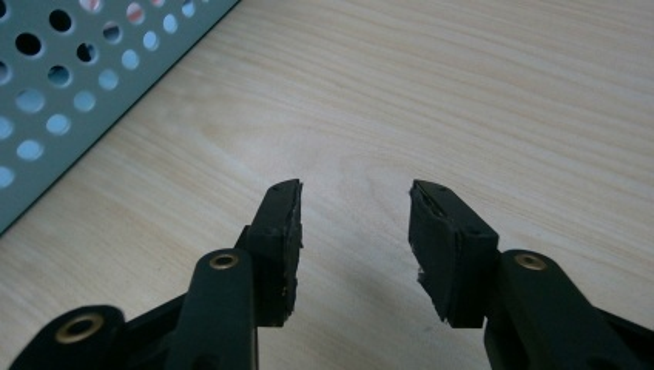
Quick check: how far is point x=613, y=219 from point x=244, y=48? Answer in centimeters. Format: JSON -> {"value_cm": 21}
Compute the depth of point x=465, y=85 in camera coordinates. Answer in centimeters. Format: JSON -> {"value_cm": 18}
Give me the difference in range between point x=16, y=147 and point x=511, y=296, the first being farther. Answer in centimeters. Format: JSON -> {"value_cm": 7}
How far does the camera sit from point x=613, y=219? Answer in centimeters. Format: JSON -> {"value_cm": 14}
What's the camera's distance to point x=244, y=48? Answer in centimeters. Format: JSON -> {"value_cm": 20}
